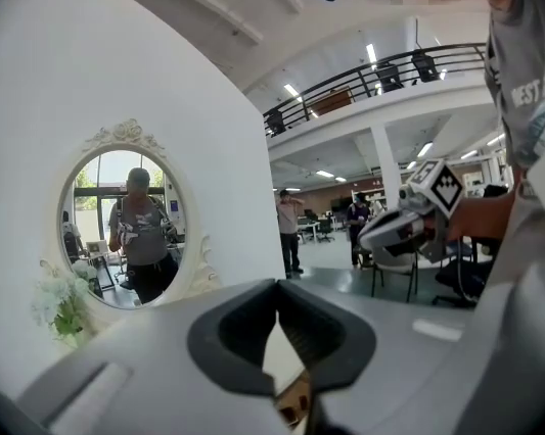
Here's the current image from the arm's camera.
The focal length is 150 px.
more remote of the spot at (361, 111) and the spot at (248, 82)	The spot at (248, 82).
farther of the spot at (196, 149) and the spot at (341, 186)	The spot at (341, 186).
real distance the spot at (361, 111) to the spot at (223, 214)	9 ft.
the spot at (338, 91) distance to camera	8 ft.
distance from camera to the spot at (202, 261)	2 ft.
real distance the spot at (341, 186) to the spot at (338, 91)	12 ft.
